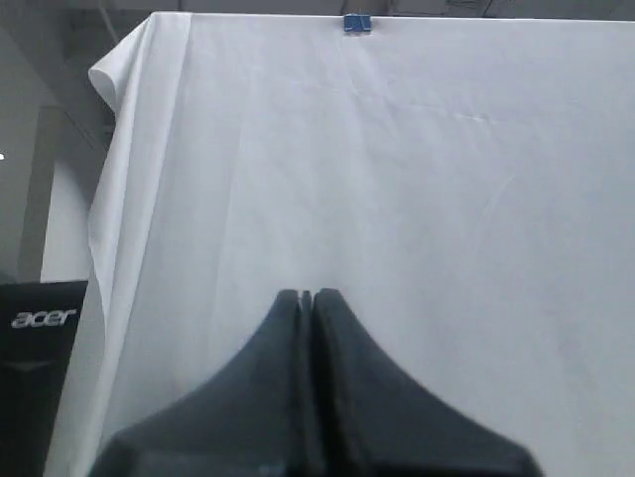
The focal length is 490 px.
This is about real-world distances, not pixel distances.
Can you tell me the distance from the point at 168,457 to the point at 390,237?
24.39 inches

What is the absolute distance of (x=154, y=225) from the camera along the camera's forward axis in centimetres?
66.3

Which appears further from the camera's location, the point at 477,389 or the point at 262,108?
the point at 262,108

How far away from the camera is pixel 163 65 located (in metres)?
0.712

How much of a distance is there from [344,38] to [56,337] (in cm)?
65.9

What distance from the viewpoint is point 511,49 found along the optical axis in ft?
2.392

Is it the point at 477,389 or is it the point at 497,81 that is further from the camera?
the point at 497,81

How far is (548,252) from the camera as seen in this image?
0.648 meters

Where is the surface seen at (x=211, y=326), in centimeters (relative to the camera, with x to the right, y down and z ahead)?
(-13.4, 14.1, 62.7)

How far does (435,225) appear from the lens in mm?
661

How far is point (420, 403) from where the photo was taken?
0.069m

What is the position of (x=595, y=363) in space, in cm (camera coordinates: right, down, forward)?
(34.4, 18.1, 60.7)

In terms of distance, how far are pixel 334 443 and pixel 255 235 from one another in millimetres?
595

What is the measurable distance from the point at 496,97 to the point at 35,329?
0.812 metres

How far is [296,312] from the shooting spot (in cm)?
10.0

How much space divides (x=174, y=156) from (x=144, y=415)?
339mm

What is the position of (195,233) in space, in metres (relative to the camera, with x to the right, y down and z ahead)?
(-0.161, 0.023, 0.656)

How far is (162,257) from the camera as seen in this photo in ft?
2.153

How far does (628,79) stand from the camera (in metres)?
0.713

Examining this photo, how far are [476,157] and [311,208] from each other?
0.796ft
